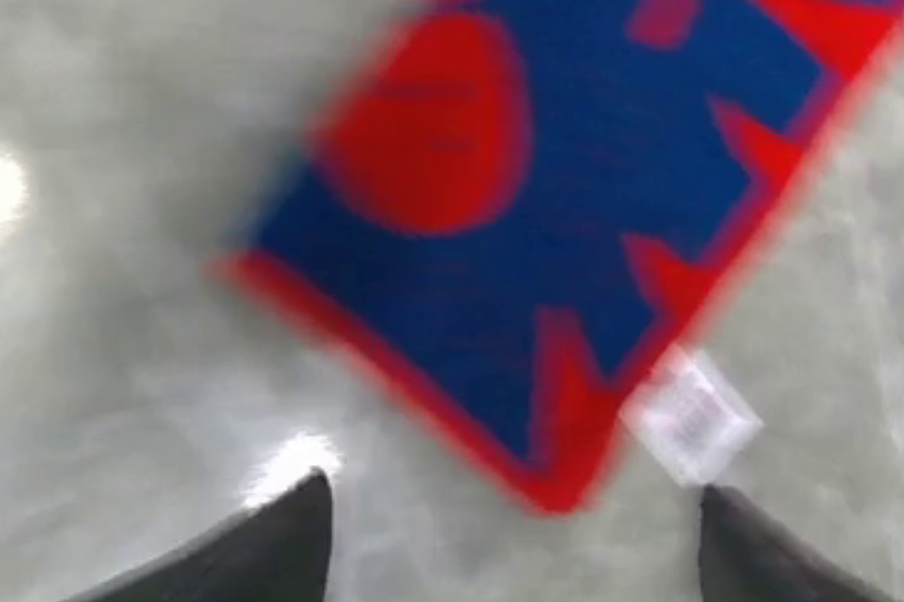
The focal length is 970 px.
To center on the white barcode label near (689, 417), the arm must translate right.
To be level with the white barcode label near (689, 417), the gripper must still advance 11.0 cm.
